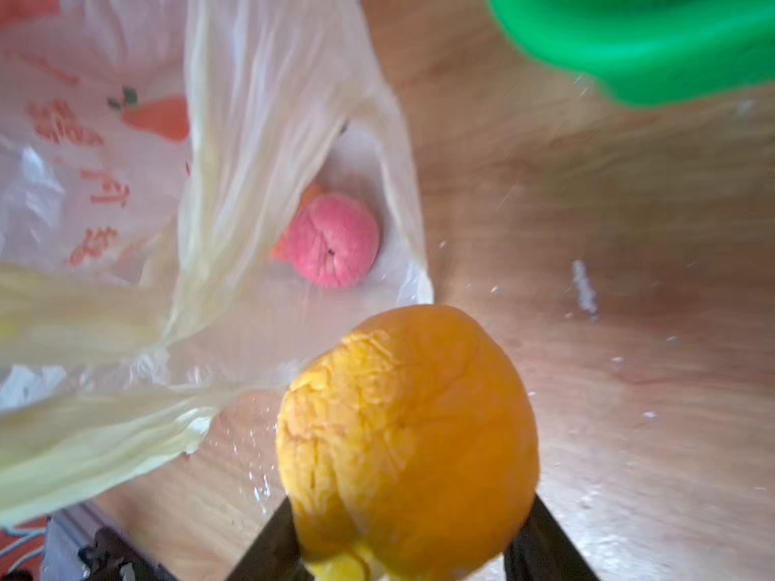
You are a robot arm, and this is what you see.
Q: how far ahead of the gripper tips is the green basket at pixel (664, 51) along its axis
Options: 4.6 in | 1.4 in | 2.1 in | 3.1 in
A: 2.1 in
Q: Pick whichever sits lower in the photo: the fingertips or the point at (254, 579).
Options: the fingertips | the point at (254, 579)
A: the point at (254, 579)
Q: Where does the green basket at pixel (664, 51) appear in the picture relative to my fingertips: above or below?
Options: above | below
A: above
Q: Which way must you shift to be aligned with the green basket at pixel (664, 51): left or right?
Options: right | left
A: right
